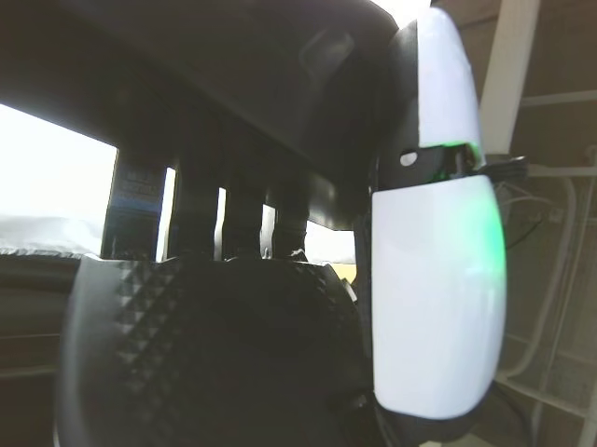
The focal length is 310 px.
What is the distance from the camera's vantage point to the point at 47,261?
333 mm

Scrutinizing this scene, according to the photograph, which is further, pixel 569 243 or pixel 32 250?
pixel 569 243

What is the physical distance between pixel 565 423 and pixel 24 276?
6.921 feet

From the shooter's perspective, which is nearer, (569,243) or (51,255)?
(51,255)

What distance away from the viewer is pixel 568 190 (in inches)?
67.31

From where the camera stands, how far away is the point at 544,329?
1.666 m

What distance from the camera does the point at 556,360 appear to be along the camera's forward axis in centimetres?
158.6

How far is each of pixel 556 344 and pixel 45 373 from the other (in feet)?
6.898

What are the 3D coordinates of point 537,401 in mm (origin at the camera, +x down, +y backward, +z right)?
(807, -1556, 1183)

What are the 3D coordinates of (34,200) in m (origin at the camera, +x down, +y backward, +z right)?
(-0.047, -0.312, -0.283)

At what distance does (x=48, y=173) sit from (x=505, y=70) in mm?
2186

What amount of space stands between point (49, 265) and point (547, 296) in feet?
7.022

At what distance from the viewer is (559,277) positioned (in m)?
1.702

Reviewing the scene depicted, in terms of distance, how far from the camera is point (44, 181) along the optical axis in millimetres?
311

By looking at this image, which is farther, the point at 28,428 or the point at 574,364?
the point at 574,364

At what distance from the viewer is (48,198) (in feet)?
1.047

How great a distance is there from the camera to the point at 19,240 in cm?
31.3

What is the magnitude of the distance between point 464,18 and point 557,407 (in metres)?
2.267

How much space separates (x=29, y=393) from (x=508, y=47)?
2422 mm

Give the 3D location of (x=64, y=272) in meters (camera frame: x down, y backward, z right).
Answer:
(0.031, -0.347, -0.277)

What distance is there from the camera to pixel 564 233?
1.719 metres
